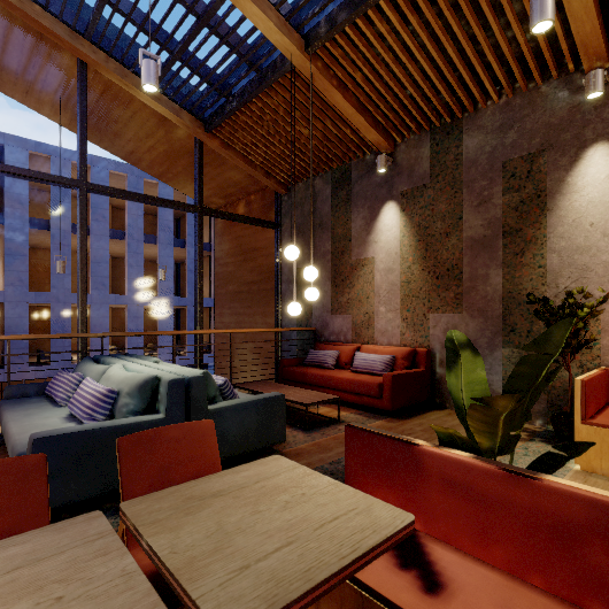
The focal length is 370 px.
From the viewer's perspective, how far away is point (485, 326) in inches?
203

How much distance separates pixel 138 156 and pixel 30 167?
17860mm

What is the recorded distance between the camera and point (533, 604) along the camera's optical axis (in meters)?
1.17

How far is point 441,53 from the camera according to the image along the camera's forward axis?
15.9ft

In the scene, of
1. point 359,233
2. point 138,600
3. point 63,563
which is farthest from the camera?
point 359,233

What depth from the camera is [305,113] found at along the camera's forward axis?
597 cm

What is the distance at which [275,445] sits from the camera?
12.5 ft

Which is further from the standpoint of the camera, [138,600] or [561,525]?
[561,525]

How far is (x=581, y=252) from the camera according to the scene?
444 centimetres

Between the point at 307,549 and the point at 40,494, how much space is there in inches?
38.8

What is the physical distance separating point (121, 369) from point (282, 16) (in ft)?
15.0

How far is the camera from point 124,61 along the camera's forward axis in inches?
233

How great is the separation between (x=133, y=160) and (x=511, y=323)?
861cm

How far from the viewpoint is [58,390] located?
139 inches

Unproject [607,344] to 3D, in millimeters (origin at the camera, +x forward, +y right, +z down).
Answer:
(4247, 3316, 446)

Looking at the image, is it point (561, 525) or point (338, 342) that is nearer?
point (561, 525)

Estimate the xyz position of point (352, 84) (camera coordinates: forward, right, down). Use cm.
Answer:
(532, 65, -308)

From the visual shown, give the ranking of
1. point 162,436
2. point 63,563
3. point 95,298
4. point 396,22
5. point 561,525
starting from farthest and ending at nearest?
point 95,298 → point 396,22 → point 162,436 → point 561,525 → point 63,563

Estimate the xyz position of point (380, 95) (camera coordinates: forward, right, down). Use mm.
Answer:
(5635, 1111, -3075)

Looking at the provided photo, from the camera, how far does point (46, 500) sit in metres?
1.22

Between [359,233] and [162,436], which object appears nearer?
[162,436]

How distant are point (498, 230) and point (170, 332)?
15.6 ft

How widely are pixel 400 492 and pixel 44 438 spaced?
7.13 ft
